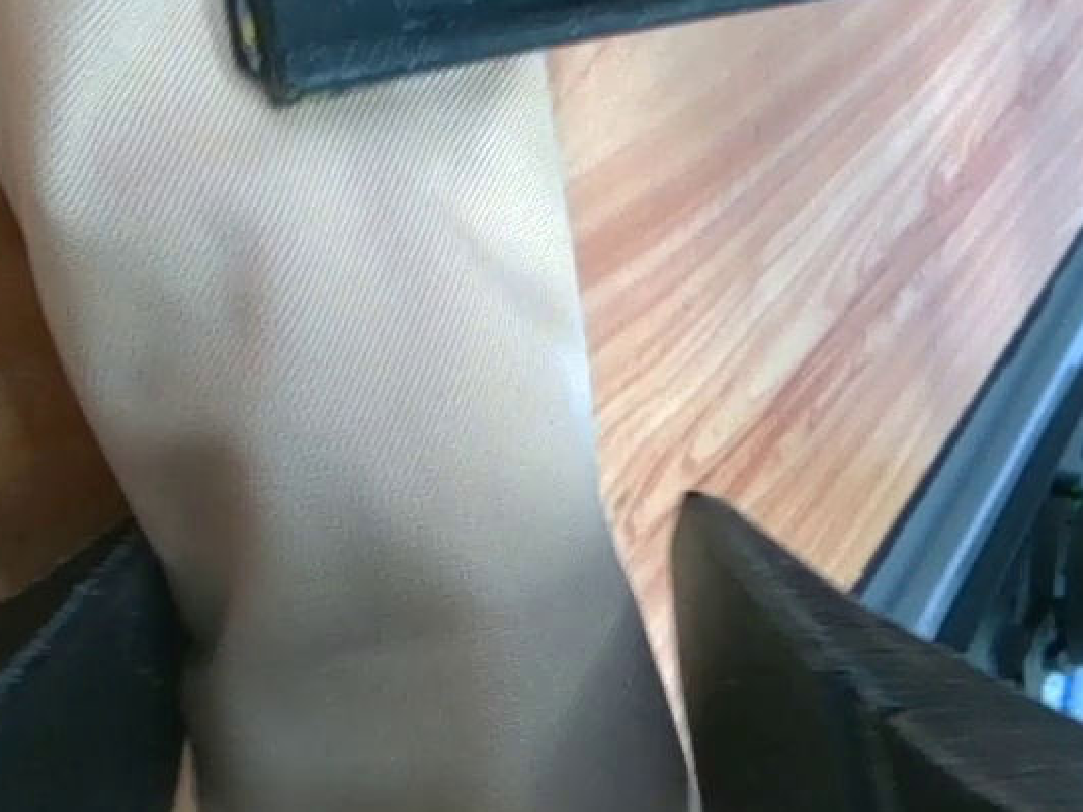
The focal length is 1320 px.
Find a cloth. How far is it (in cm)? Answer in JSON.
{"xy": [302, 258], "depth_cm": 11.9}
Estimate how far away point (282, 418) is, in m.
0.122
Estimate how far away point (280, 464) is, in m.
0.123
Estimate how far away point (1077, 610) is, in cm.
43.2
